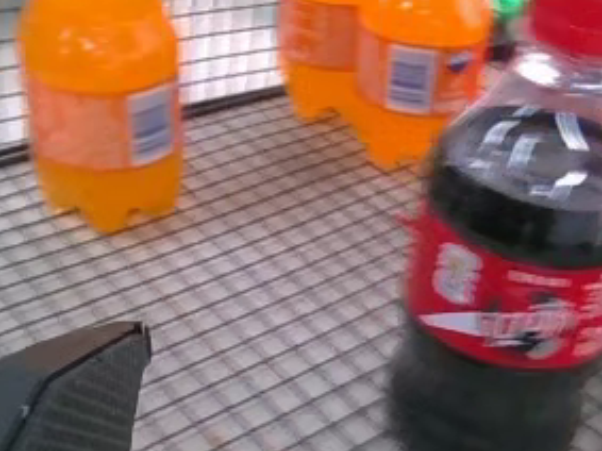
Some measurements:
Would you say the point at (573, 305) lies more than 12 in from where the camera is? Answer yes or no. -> No.
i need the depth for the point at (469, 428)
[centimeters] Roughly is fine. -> 23 cm.
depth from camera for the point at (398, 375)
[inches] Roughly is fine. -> 10 in.
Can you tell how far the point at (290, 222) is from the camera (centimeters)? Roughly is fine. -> 38 cm.
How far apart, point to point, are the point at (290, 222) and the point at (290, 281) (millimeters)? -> 43 mm.
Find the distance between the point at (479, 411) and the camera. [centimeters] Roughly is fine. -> 23 cm.
